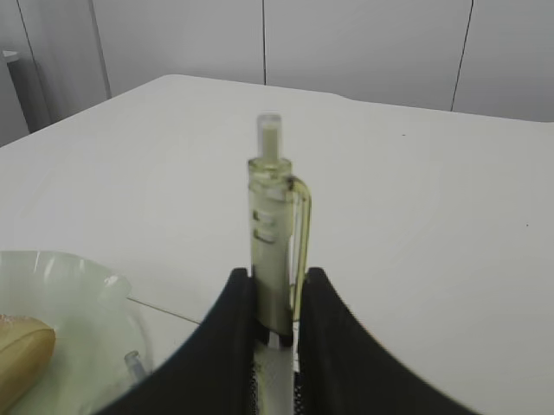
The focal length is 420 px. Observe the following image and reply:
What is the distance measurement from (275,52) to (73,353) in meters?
0.776

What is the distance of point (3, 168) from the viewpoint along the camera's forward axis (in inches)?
24.04

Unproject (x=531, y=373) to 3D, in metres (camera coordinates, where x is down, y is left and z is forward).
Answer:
(0.133, -0.183, 0.310)

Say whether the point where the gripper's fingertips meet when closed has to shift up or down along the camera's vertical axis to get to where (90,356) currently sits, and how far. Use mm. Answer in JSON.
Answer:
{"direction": "down", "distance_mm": 97}

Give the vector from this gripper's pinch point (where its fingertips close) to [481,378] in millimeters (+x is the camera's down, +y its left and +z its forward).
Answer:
(110, -147, 187)

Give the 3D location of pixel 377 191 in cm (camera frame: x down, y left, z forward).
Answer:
(0.1, -12.4, 53.2)

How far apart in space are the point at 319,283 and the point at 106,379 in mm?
249

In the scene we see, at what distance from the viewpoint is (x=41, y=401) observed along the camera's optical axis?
294 millimetres

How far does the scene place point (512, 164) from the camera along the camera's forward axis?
0.583 metres

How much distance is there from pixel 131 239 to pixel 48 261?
0.380 ft

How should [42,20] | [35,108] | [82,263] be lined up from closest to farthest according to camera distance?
1. [82,263]
2. [42,20]
3. [35,108]

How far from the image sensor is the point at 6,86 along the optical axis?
1177mm

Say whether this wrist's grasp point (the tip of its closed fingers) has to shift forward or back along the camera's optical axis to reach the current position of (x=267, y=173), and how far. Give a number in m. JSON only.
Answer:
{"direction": "back", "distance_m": 0.019}

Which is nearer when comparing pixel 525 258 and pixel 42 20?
pixel 525 258

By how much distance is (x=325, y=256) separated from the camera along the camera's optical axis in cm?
42.7

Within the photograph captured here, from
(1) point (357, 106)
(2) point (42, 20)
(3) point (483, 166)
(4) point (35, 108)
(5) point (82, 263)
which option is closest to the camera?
(5) point (82, 263)

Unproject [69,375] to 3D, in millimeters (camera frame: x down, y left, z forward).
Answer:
(134, 152, 310)

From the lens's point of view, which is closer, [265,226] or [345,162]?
[265,226]

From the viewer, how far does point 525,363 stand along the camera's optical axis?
31.7 centimetres

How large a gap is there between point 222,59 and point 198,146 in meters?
0.416

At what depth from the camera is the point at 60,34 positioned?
120.2 centimetres

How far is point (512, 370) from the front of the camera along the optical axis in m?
0.313

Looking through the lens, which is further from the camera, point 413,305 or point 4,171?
point 4,171

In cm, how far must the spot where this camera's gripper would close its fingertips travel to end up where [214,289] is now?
28.3

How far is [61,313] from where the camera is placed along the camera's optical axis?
0.339 meters

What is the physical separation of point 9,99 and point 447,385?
1304 mm

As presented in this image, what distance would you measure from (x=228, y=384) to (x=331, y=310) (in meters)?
0.031
